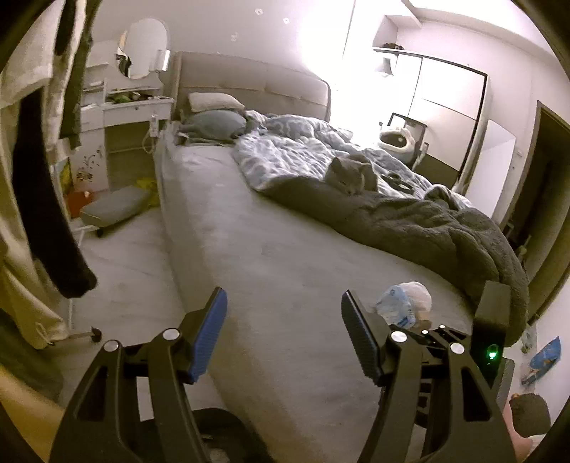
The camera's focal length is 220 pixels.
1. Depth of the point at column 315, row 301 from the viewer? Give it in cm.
about 33.0cm
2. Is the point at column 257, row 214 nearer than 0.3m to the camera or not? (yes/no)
no
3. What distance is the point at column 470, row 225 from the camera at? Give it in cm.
about 46.7cm
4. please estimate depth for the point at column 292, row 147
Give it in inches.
about 44.6in
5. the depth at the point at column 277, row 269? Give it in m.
about 0.378m
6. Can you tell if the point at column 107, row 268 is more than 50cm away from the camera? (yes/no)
yes
